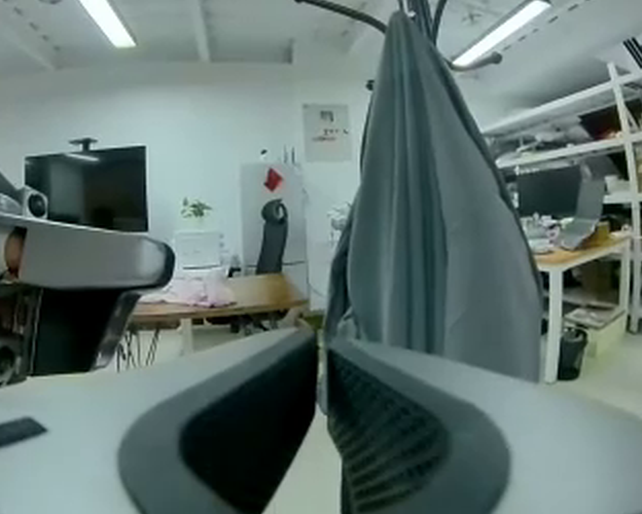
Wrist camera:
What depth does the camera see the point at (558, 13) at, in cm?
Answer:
184.8
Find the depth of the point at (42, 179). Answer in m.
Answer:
2.080
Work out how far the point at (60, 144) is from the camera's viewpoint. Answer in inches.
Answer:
97.1
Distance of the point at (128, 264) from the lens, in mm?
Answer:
145
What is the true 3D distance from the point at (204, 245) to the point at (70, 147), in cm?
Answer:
206.1
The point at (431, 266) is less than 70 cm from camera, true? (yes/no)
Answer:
Yes.
